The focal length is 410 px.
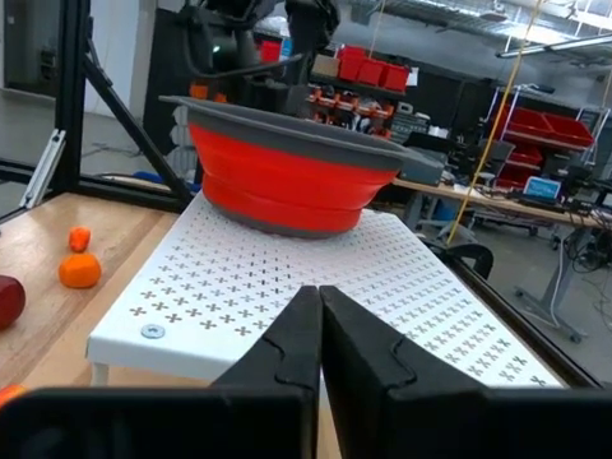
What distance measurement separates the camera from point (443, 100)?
4.51 m

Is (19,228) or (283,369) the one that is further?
(19,228)

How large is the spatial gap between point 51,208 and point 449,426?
2.321ft

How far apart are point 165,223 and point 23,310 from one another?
1.001 feet

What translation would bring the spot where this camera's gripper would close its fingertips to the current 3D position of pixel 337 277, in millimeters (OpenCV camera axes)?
(17, 11, 154)

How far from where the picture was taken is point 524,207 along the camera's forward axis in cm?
238.9

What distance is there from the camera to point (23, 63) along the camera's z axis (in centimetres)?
449.2

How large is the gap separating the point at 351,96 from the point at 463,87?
8.639 feet

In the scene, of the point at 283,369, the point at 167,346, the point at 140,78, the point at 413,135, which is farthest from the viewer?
the point at 140,78

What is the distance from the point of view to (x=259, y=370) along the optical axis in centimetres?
6.2

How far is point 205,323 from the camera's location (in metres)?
0.18

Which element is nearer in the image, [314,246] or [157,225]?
[314,246]

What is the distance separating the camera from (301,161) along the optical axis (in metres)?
0.27

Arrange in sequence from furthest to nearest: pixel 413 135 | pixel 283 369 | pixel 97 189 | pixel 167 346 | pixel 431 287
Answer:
pixel 413 135 > pixel 97 189 > pixel 431 287 > pixel 167 346 > pixel 283 369

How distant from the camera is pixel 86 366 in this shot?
0.32 m

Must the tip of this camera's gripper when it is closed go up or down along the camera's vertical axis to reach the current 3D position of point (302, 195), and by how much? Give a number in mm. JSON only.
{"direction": "up", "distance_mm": 43}

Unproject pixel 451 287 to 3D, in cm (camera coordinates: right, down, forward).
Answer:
(10.0, 4.0, 29.2)

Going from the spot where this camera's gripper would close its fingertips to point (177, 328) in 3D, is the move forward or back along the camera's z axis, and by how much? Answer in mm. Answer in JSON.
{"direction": "forward", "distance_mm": 63}

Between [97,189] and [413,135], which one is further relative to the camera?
[413,135]

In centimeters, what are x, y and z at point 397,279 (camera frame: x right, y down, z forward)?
(6.0, 3.4, 28.1)

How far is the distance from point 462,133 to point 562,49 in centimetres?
153.7

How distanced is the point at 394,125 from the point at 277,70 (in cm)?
213.9

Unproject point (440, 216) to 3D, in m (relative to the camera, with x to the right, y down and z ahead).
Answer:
(1.262, -0.125, 4.014)

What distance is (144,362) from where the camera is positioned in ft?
0.52

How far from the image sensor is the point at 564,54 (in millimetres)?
4755

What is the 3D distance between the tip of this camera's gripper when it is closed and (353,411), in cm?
3.8

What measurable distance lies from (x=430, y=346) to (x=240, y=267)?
0.370ft
